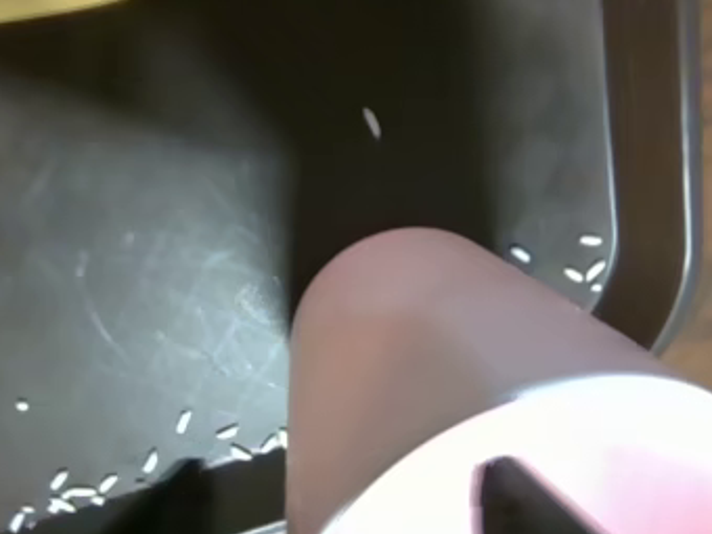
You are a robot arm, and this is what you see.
Q1. For this image, determine the depth of the point at (82, 304).
Options: 54 mm | 156 mm | 92 mm | 266 mm
A1. 156 mm

Q2. For this image, determine the depth of the point at (7, 13).
Options: 237 mm | 124 mm | 34 mm | 65 mm
A2. 124 mm

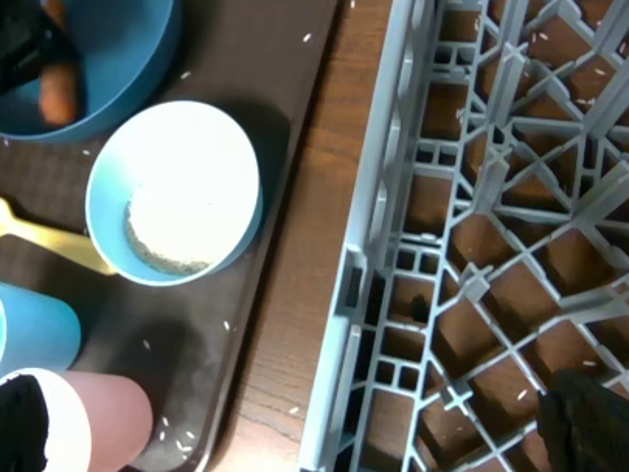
Q3. For this image, determine the depth of the point at (238, 100).
Options: 183 mm | 369 mm
A3. 369 mm

Q4. For this image, determine the depth of the point at (482, 399).
Options: 643 mm | 294 mm | 135 mm | 62 mm
A4. 294 mm

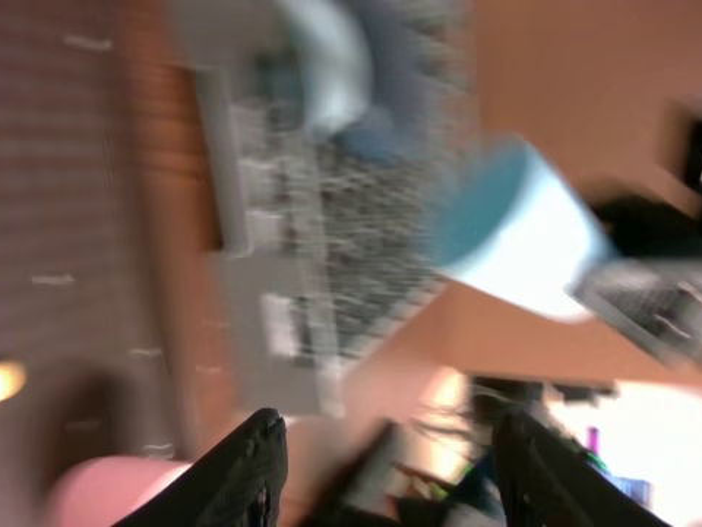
Q5. For this image, determine the depth of the point at (568, 174).
Options: 1853 mm | 1248 mm | 840 mm | 2751 mm
A5. 840 mm

Q6. For this image, determine the depth of the point at (51, 145).
Options: 144 mm | 302 mm | 68 mm | 33 mm
A6. 302 mm

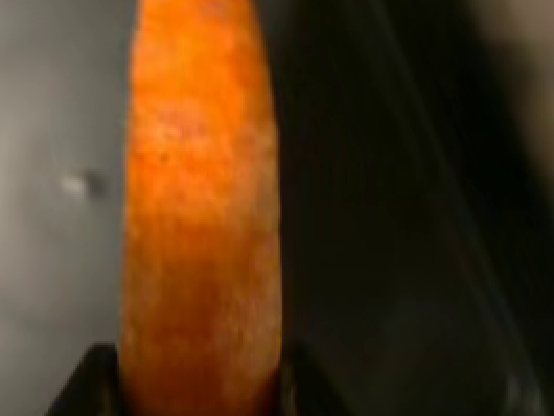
Q7. For this image, determine the depth of the point at (176, 166).
Options: 80 mm | 42 mm
A7. 80 mm

Q8. For this image, determine the depth of the point at (289, 214).
Options: 173 mm | 94 mm
A8. 173 mm

